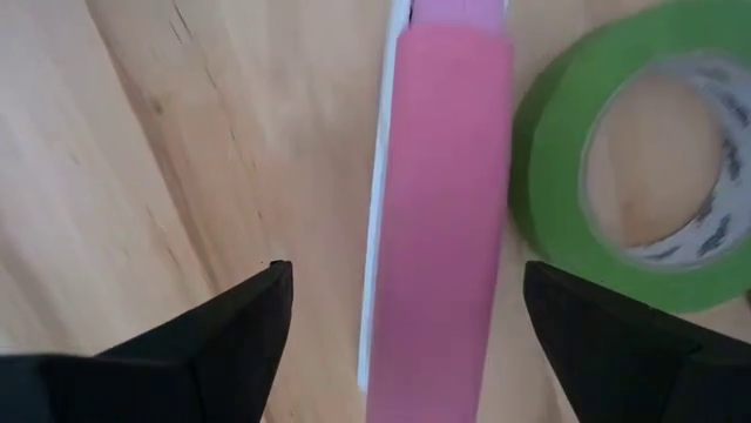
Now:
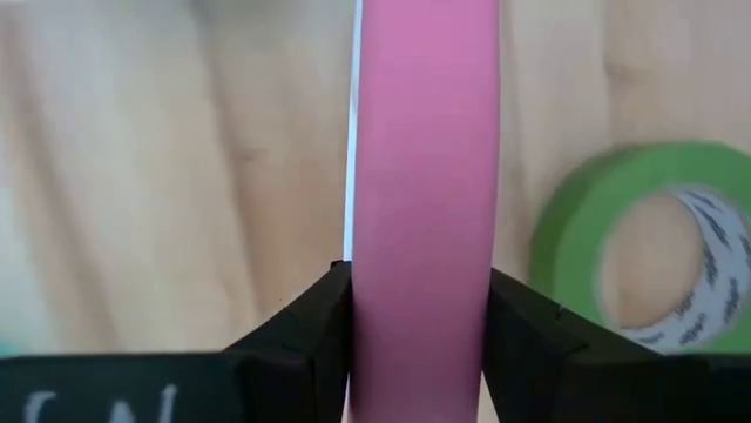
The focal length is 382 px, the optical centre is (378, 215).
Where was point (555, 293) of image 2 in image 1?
[533, 211]
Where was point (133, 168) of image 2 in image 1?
[30, 135]
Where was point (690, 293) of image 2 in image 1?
[710, 194]
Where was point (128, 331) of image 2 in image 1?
[68, 315]
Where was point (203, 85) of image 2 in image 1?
[86, 25]
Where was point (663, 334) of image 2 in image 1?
[679, 247]
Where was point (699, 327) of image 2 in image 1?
[723, 232]
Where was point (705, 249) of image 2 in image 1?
[723, 138]
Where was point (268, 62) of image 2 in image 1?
out of view
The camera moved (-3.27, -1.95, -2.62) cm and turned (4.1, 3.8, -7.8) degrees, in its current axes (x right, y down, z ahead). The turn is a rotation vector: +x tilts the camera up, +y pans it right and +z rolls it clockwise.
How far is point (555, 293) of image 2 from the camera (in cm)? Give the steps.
Match in image 1: (533, 211)
Lens distortion: small
Without the rotation = (533, 211) rotated by (-4.1, -3.8, 7.8) degrees = (502, 257)
Parallax in x = 502 - 555 = -53 px
Pixels from centre = 502 - 378 = 124 px
Depth = (focal length * move right - pixels from centre * move ahead) / parallax = (382 * (-3.27) - 124 * (-2.62)) / (-53) = (-1249.14 - (-324.88)) / (-53) = -924.26 / (-53) = 17.4 cm
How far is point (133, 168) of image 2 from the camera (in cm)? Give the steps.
Match in image 1: (30, 135)
Lens distortion: small
Without the rotation = (30, 135) rotated by (-4.1, -3.8, 7.8) degrees = (1, 109)
Parallax in x = 1 - 133 = -132 px
Pixels from centre = 1 - 378 = -377 px
Depth = (focal length * move right - pixels from centre * move ahead) / parallax = (382 * (-3.27) - (-377) * (-2.62)) / (-132) = (-1249.14 - 987.74) / (-132) = -2236.88 / (-132) = 16.9 cm
